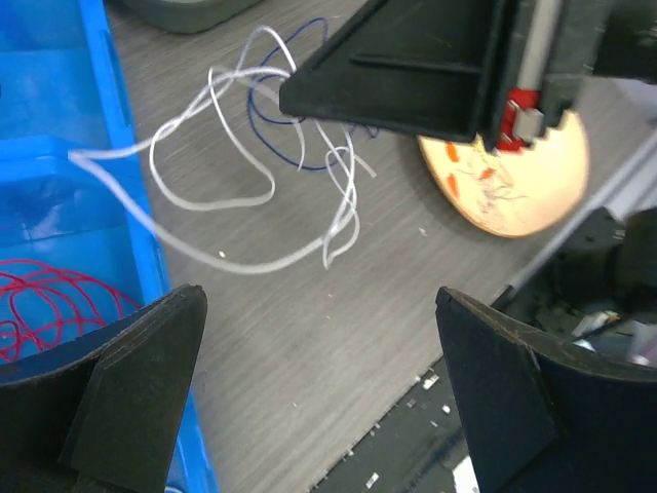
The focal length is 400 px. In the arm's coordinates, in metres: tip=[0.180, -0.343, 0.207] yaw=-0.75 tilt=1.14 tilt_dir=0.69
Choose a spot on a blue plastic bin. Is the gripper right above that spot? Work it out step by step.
Blue plastic bin: at (63, 86)
Going straight down, the gripper lands at: (258, 325)
Gap right in the image ≈ -0.163 m
Gap up in the image ≈ 0.183 m
Image right, in the arm's axes = (cos(yaw), sin(yaw)) = (cos(-0.75), sin(-0.75)) = (0.732, -0.682)
Image up, in the arm's axes = (-sin(yaw), cos(yaw)) = (0.682, 0.732)
Move = gap right × image right + gap up × image up = -0.163 × (0.732, -0.682) + 0.183 × (0.682, 0.732) = (0.005, 0.245) m
Goal = tip + move = (0.180, -0.343) + (0.005, 0.245) = (0.185, -0.098) m
Length of the move = √(0.005² + 0.245²) = 0.245 m
Lined up (within 0.02 m)? 0.245 ≥ 0.02, so no
